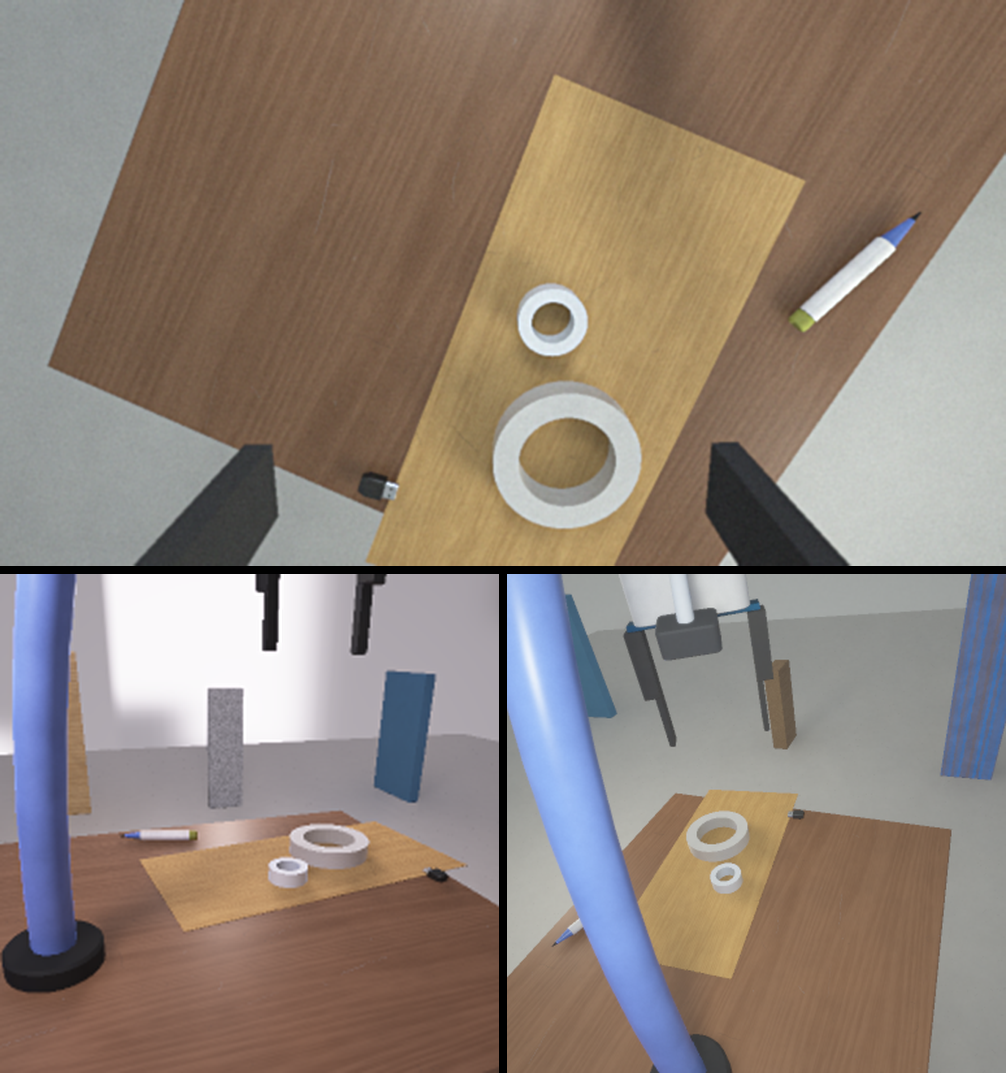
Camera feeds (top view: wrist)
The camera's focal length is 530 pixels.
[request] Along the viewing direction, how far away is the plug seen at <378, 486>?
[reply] Roughly 42.5 cm
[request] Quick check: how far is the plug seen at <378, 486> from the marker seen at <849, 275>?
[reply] Roughly 39.6 cm
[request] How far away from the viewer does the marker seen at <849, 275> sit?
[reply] Roughly 39.6 cm
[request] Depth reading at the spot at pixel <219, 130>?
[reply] Roughly 37.6 cm
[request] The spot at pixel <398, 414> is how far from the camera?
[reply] Roughly 42.6 cm
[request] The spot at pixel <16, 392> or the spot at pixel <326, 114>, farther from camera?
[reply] The spot at pixel <16, 392>
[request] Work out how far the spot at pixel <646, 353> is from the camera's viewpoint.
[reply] Roughly 41.8 cm
